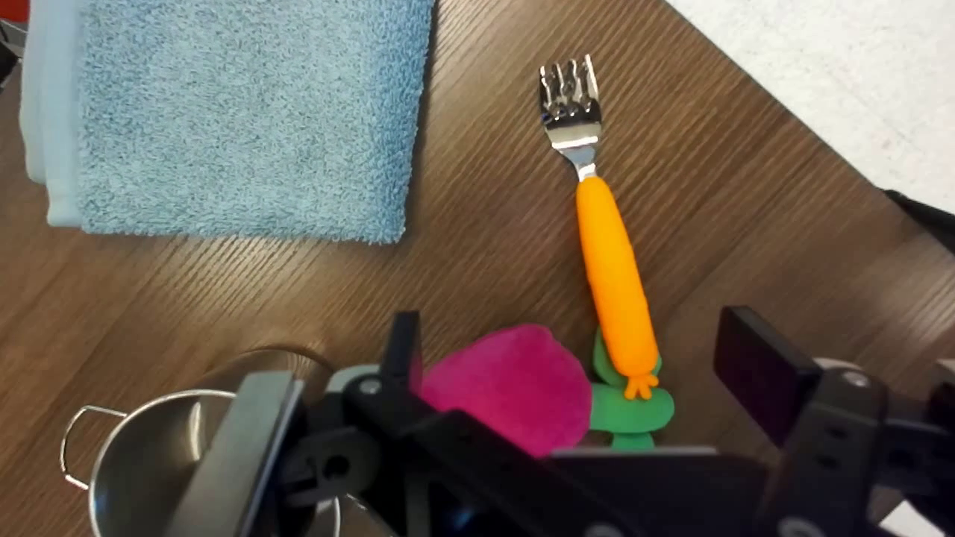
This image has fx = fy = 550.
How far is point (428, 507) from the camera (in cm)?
9.4
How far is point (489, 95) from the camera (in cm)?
24.3
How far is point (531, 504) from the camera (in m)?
0.074
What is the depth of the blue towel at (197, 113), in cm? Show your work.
Real size ≈ 13.8 cm
Endpoints: (78, 109), (416, 122)
Apparent size = √((416 − 78)² + (122 − 109)²) = 338 px
Distance from the camera = focal length × real size / apparent size = 550 × 13.8 / 338 = 22.5 cm
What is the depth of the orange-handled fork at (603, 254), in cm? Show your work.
Real size ≈ 14.8 cm
Endpoints: (560, 64), (636, 395)
Apparent size = √((636 − 560)² + (395 − 64)²) = 340 px
Distance from the camera = focal length × real size / apparent size = 550 × 14.8 / 340 = 23.9 cm
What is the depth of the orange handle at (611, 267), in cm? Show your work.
Real size ≈ 9.7 cm
Endpoints: (588, 178), (645, 398)
Apparent size = √((645 − 588)² + (398 − 178)²) = 227 px
Distance from the camera = focal length × real size / apparent size = 550 × 9.7 / 227 = 23.5 cm
